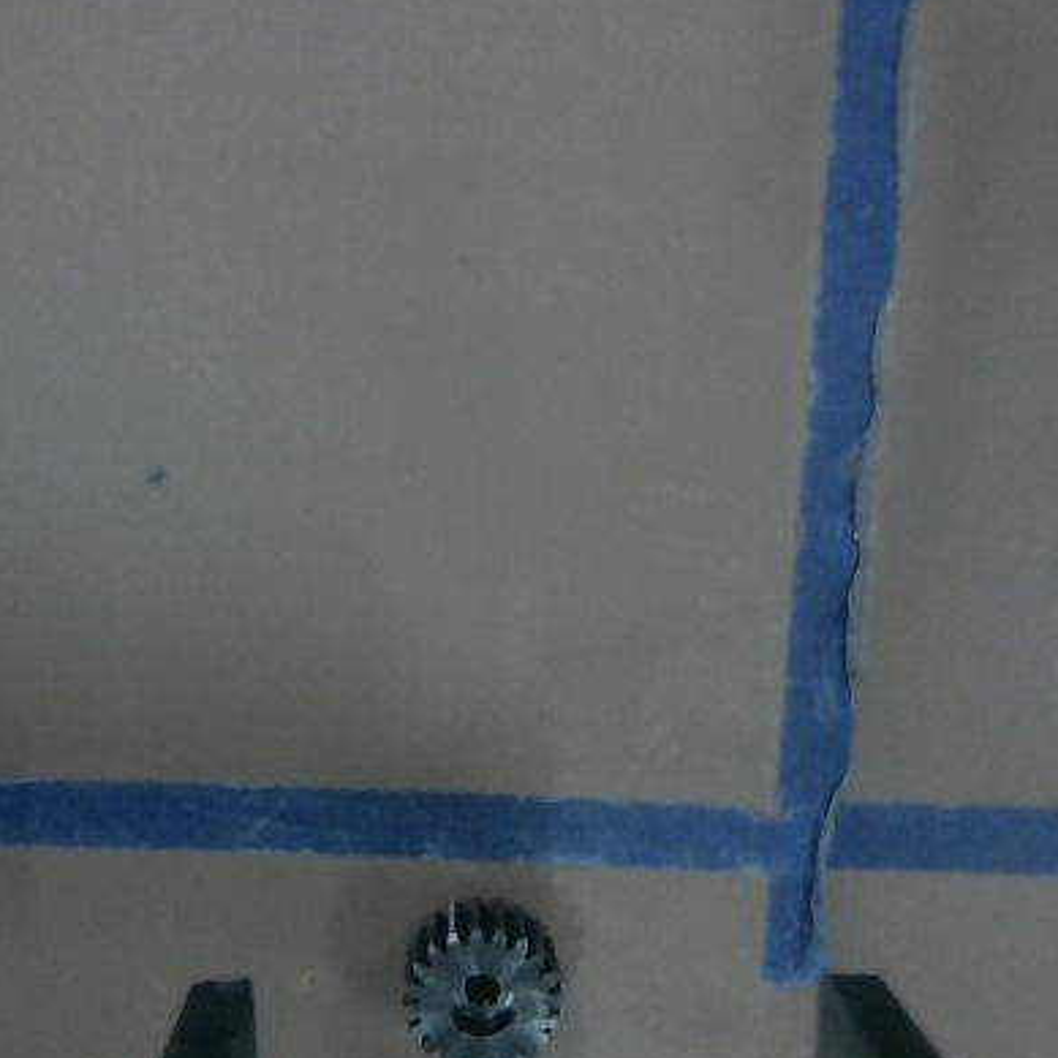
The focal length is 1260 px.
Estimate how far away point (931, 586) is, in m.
0.174
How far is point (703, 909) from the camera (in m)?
0.182
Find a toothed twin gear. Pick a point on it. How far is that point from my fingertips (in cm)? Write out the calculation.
Where the fingertips would meet: pixel (531, 1030), depth ~ 16.0 cm
Toothed twin gear: pixel (485, 975), depth ~ 17.6 cm
Ahead = object depth - fingertip depth = 17.6 - 16.0 = 1.6 cm
Right of the fingertips ~ -0.5 cm
Down from the fingertips ~ -0.2 cm
Distance = sqrt(ahead**2 + right**2 + down**2) = sqrt(1.6**2 + (-0.5)**2 + (-0.2)**2) = 1.7 cm
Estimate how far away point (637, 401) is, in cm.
17.0
